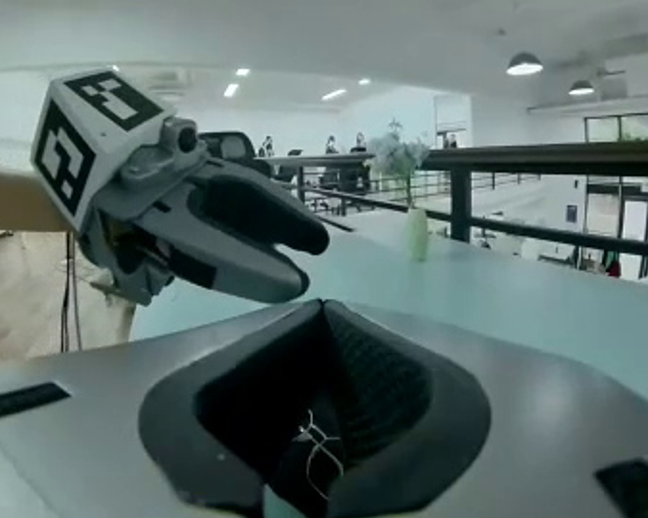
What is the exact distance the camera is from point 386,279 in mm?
647

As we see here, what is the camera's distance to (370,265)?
2.399 ft

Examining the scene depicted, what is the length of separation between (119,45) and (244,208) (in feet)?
11.583

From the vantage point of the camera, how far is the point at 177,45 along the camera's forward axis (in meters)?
2.335

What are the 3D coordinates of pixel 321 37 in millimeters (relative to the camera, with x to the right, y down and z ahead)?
(-45, -2657, 2820)

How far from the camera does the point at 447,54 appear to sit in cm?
350.4

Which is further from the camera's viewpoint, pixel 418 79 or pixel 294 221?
pixel 418 79

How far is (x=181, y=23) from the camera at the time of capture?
87.73 inches

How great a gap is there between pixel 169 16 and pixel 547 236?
3665 millimetres

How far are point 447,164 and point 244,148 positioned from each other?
3.215 feet

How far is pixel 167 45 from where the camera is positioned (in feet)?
7.537

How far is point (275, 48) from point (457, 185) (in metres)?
3.037

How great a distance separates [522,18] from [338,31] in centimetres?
301.5

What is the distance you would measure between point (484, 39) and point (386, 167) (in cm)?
526.3

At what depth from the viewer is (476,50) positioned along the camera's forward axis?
3.644 m

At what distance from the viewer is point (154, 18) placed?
82.35 inches

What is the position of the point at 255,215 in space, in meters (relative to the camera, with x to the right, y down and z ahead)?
(-0.051, -0.031, 0.213)

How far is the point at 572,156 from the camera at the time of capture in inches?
20.68

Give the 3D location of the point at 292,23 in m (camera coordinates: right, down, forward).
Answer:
(-0.399, -2.706, 2.628)
